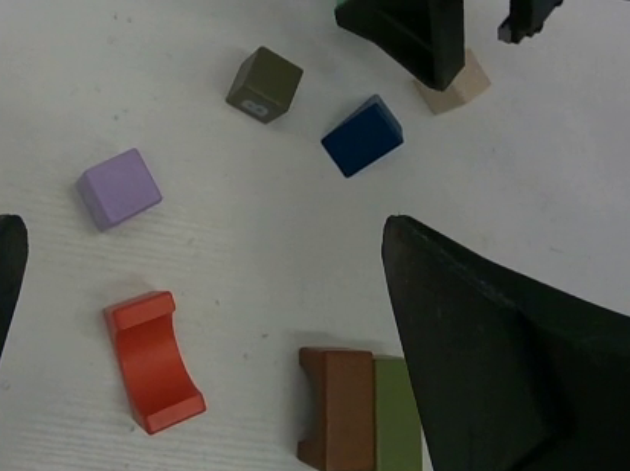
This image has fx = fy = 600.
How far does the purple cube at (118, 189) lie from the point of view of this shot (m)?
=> Approx. 0.284 metres
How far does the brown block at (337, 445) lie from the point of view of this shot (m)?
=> Approx. 0.296 metres
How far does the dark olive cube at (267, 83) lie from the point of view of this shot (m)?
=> Approx. 0.328 metres
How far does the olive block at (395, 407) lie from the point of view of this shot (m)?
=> Approx. 0.313 metres
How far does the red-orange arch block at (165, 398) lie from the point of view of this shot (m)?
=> Approx. 0.280 metres
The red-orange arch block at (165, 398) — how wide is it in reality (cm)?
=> Approx. 3.0 centimetres
